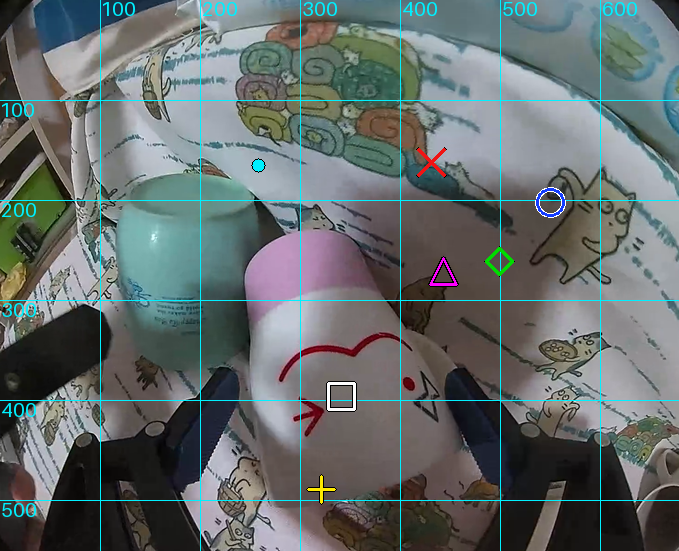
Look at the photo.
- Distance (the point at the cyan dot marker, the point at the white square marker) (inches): 4.1
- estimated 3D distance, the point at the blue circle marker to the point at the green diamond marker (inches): 1.4
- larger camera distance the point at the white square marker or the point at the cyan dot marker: point at the cyan dot marker
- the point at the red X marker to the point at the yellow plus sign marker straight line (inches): 4.1
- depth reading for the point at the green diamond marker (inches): 3.9
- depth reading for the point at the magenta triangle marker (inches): 4.9
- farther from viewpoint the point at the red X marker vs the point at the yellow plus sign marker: point at the red X marker
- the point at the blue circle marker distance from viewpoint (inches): 2.7
